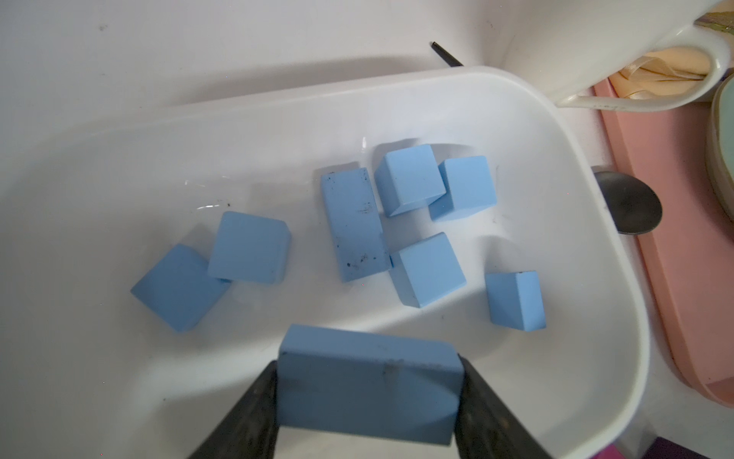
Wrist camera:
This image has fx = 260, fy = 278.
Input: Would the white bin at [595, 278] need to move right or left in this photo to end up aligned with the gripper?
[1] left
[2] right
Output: 1
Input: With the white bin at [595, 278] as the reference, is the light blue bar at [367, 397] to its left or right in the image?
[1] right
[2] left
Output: 2
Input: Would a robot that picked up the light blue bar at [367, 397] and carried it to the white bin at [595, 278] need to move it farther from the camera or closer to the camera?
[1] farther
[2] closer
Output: 1
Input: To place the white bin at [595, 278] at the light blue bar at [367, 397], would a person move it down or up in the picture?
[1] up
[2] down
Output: 2
